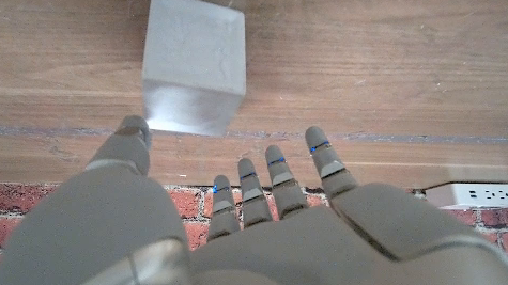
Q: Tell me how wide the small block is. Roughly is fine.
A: 2 in
